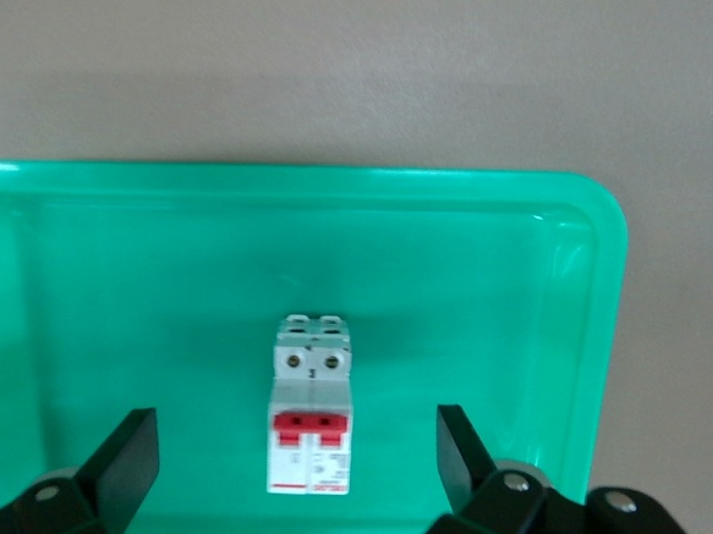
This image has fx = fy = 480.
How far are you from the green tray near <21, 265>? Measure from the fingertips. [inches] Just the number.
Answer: 7
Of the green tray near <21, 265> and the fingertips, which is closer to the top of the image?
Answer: the green tray near <21, 265>
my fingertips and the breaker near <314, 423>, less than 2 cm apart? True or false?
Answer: false
